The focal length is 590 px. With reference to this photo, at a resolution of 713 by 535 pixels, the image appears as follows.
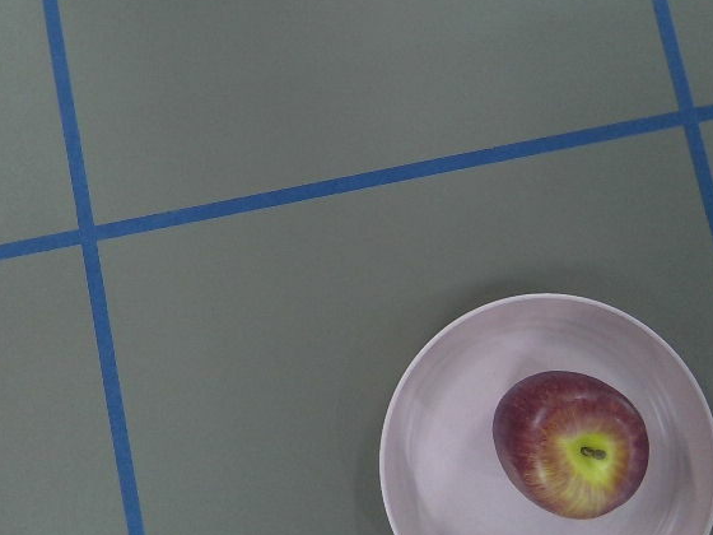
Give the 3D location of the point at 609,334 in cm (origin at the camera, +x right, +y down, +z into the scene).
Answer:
(15.5, 4.1, 36.6)

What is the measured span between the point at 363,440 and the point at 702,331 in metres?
0.23

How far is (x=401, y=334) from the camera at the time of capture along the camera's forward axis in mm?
382

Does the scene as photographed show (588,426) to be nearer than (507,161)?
Yes

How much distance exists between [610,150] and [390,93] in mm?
150

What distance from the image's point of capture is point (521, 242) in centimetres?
38.8

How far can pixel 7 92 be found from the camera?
39.2 centimetres

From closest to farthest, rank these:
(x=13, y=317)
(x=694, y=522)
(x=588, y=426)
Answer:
(x=588, y=426)
(x=694, y=522)
(x=13, y=317)

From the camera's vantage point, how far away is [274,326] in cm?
38.2

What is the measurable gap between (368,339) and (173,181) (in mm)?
165

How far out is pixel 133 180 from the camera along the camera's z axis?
0.39 metres

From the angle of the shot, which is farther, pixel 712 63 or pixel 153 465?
pixel 712 63

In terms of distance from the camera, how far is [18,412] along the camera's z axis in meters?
0.38

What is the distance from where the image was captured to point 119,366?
1.241 feet

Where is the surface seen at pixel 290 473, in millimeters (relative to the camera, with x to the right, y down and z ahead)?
(-42, 131, 374)

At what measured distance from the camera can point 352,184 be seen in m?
0.39

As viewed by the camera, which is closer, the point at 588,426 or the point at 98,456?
the point at 588,426

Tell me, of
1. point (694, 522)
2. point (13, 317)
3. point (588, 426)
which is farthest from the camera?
point (13, 317)

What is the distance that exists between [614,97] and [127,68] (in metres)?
0.33

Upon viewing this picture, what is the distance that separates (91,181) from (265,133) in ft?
0.39

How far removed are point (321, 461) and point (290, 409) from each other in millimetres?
38

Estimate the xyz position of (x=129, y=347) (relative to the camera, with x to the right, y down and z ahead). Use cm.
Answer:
(-14.7, 5.2, 37.9)

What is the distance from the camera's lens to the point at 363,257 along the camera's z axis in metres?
0.39
